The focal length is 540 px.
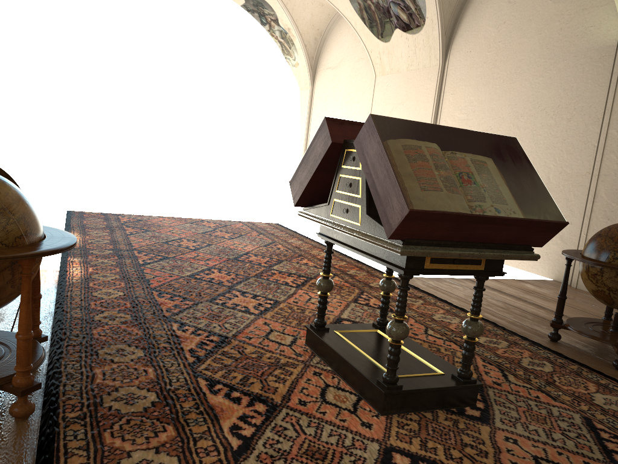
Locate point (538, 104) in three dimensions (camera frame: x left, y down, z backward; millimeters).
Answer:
(-4340, -2615, -10114)

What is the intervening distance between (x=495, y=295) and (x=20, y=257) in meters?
6.57

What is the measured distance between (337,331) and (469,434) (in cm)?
149

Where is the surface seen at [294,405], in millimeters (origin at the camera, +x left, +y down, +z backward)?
(94, 1079, -3547)

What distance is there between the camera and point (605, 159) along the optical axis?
870 cm

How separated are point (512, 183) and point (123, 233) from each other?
7.17 m

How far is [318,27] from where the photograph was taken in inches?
731

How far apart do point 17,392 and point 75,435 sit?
41 cm

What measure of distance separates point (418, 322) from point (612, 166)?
5.04 meters

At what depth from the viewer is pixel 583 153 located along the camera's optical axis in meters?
9.18

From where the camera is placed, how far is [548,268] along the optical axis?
32.0 feet

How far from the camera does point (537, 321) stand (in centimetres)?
656

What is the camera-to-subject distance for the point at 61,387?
3.42 m

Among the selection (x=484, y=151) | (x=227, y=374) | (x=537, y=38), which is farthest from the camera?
(x=537, y=38)

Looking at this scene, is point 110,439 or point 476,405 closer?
point 110,439

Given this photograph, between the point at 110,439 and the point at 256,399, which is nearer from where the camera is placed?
the point at 110,439

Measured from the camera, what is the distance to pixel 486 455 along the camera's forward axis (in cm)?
319

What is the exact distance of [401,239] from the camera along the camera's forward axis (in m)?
3.22

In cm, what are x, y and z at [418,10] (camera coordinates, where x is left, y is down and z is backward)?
(-259, -549, -1266)

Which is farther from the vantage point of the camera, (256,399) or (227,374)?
(227,374)

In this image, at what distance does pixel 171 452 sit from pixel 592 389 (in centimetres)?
349

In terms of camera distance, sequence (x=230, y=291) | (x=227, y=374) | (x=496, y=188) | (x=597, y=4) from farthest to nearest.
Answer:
(x=597, y=4)
(x=230, y=291)
(x=227, y=374)
(x=496, y=188)

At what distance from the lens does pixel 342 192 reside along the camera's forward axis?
395 centimetres
